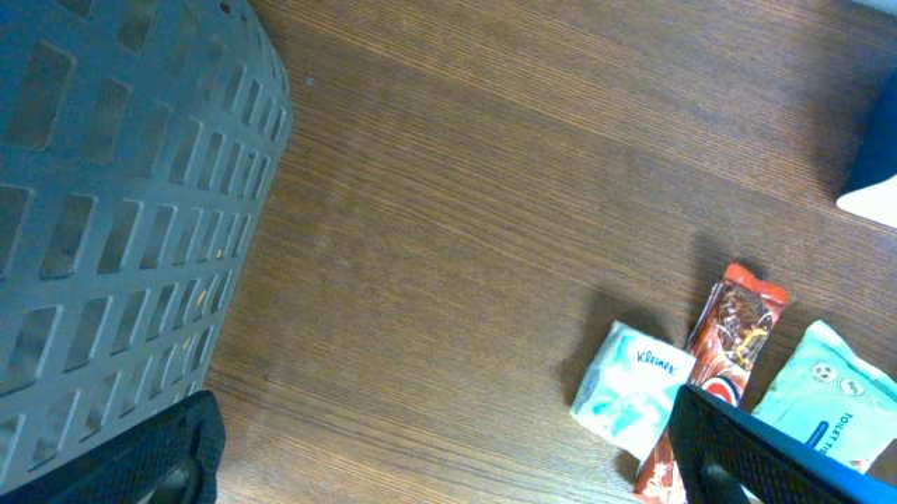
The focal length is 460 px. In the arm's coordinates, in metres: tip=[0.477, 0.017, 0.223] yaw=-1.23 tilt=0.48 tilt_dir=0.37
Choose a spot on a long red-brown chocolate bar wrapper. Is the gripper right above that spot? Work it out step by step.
Long red-brown chocolate bar wrapper: at (746, 303)
Where the gripper would land: (452, 307)
Offset right in the image ~ 0.194 m
Offset up in the image ~ 0.008 m
Image right, in the arm's axes = (cos(yaw), sin(yaw)) = (cos(-1.23), sin(-1.23)) = (0.334, -0.942)
Image up, in the arm's axes = (-sin(yaw), cos(yaw)) = (0.942, 0.334)
Move = offset right * image right + offset up * image up = 0.194 * (0.334, -0.942) + 0.008 * (0.942, 0.334) = (0.072, -0.180) m
Target = tip + move = (0.477, 0.017) + (0.072, -0.180) = (0.549, -0.163) m
Distance to move = sqrt(0.072**2 + (-0.180)**2) = 0.194 m
Lined up (within 0.02 m)? 0.194 >= 0.02, so no
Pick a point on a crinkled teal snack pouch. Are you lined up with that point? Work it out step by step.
Crinkled teal snack pouch: at (830, 399)
Where the gripper would land: (452, 307)
Offset right in the image ~ 0.238 m
Offset up in the image ~ -0.050 m
Image right, in the arm's axes = (cos(yaw), sin(yaw)) = (cos(-1.23), sin(-1.23)) = (0.334, -0.942)
Image up, in the arm's axes = (-sin(yaw), cos(yaw)) = (0.942, 0.334)
Move = offset right * image right + offset up * image up = 0.238 * (0.334, -0.942) + (-0.050) * (0.942, 0.334) = (0.032, -0.241) m
Target = tip + move = (0.477, 0.017) + (0.032, -0.241) = (0.509, -0.224) m
Distance to move = sqrt(0.032**2 + (-0.241)**2) = 0.243 m
Lined up (within 0.02 m)? 0.243 >= 0.02, so no
